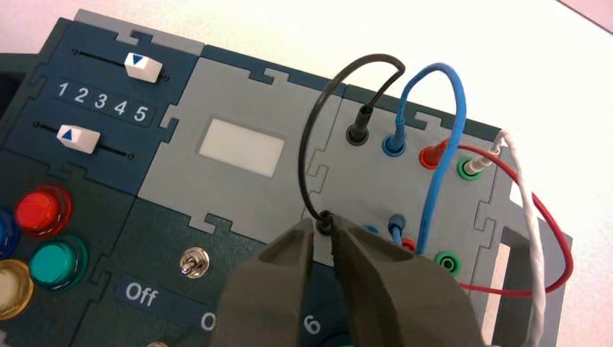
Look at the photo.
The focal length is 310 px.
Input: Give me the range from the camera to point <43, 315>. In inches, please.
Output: 6.8in
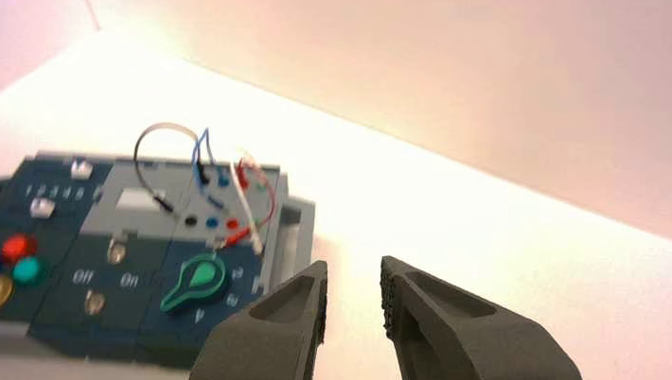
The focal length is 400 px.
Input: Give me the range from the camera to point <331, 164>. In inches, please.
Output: 23.0in
